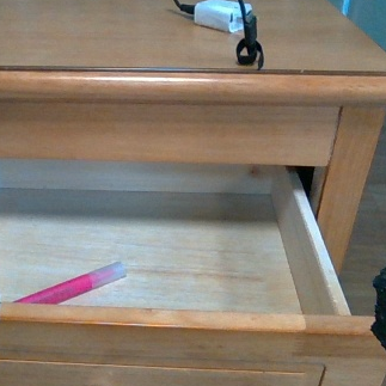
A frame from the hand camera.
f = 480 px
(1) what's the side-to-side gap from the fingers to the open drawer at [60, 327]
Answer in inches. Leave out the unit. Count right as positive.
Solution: -2.3
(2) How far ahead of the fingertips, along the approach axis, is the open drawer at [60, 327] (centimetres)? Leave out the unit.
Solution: 12.3
